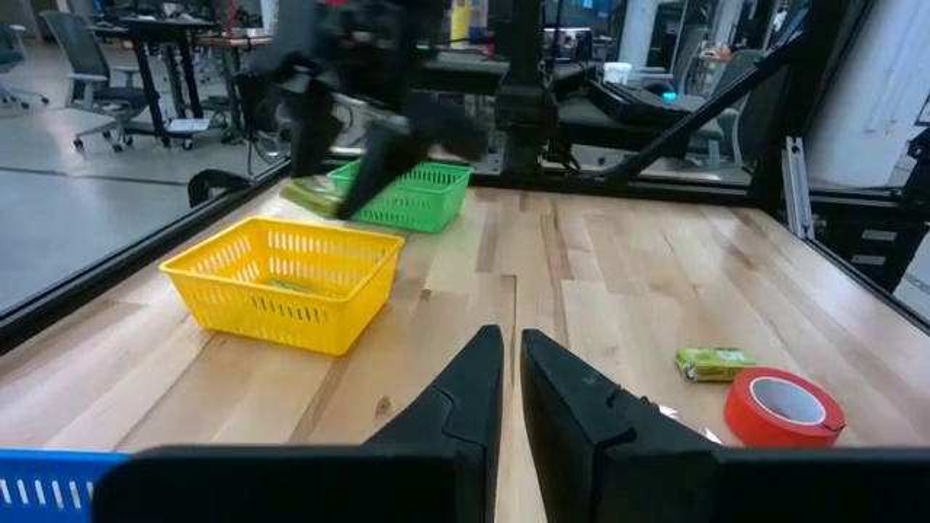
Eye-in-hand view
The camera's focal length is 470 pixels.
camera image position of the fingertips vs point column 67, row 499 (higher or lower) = higher
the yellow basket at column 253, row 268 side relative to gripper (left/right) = left
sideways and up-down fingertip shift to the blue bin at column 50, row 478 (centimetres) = 20.0 to the left, 10.8 down
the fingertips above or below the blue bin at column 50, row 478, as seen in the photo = above
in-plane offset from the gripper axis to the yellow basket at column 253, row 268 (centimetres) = 20.9 to the left, 9.4 down
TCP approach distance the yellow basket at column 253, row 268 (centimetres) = 30.7
